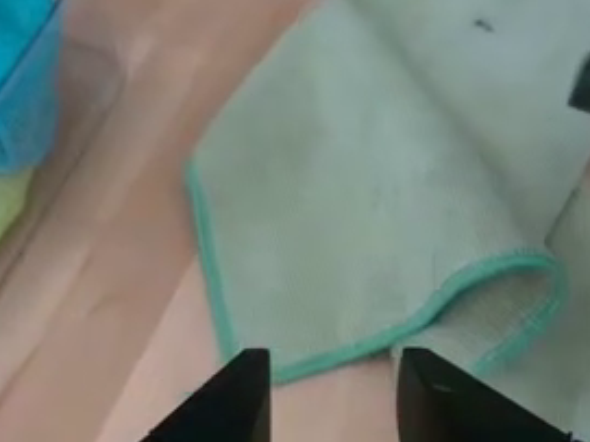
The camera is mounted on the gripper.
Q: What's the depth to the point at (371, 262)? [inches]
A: 12.6 inches.
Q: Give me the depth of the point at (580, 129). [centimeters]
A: 34.5 centimeters.
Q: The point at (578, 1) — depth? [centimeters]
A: 37.9 centimeters.
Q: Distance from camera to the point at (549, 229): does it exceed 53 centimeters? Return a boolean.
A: False
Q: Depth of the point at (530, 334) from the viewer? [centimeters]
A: 27.2 centimeters.
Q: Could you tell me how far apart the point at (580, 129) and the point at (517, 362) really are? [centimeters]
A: 12.2 centimeters.
